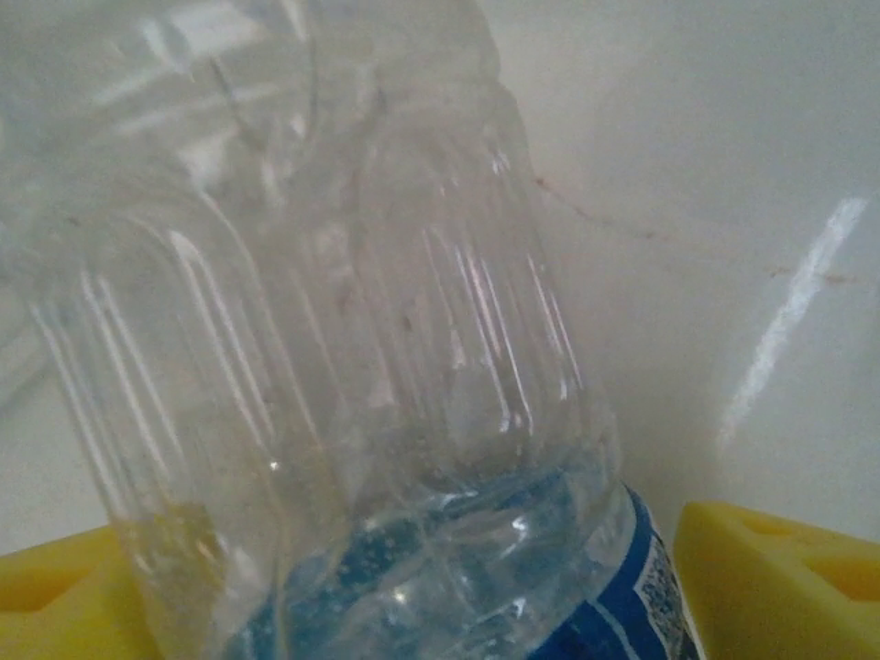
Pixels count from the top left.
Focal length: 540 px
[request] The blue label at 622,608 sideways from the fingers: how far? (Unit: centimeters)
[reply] Right 2.1 centimeters.
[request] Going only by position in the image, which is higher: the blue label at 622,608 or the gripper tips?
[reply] The gripper tips.
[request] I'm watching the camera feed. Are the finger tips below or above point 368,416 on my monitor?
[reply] Below.
